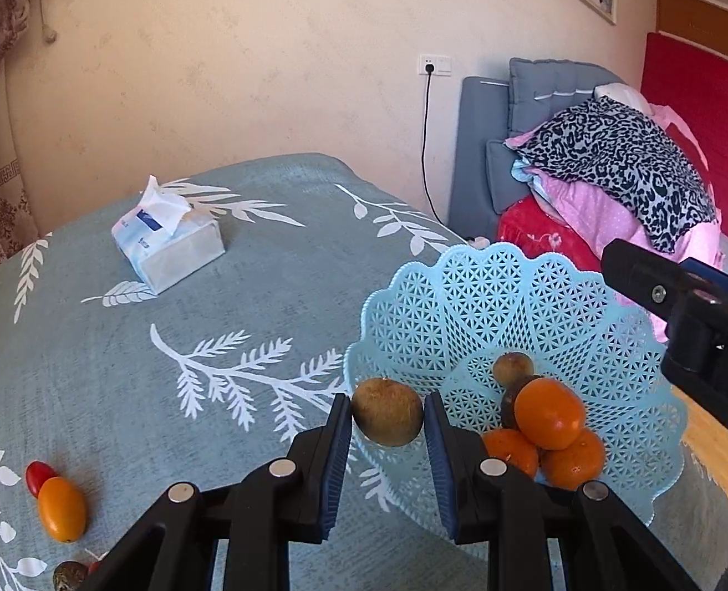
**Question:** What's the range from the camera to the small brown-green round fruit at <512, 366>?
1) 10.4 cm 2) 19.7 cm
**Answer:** 2) 19.7 cm

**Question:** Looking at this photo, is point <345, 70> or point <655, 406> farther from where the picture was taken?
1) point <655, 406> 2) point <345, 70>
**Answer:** 2) point <345, 70>

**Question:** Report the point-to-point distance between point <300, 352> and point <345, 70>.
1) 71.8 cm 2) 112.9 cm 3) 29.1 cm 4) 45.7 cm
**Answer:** 2) 112.9 cm

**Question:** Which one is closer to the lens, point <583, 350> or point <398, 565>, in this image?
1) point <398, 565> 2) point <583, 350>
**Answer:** 1) point <398, 565>

